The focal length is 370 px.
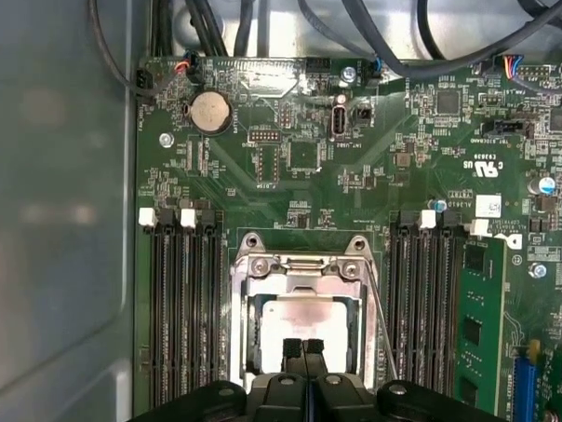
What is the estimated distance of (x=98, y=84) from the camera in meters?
0.161

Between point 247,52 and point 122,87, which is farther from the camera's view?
point 247,52

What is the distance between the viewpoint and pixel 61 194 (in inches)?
5.46

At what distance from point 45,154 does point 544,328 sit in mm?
241

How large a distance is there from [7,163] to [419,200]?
0.173 meters

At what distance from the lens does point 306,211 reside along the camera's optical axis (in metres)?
0.192

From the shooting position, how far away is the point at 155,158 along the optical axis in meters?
0.195

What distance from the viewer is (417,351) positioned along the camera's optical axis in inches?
7.43

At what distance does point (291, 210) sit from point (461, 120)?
0.325ft

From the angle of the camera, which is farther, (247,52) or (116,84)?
(247,52)

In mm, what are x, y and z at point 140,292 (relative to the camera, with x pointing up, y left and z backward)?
(-43, 74, -195)

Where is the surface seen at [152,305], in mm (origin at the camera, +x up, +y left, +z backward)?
(-49, 67, -192)

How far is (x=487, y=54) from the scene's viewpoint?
17.9 cm

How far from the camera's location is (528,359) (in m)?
0.184

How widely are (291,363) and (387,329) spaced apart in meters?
0.073

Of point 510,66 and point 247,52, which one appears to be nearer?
point 510,66

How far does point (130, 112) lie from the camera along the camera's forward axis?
191 millimetres

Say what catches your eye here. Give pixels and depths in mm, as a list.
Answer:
- green board (361, 189): 191 mm
- thin metal lever (381, 321): 188 mm
- cpu (301, 314): 185 mm
- silver cover (310, 273): 186 mm
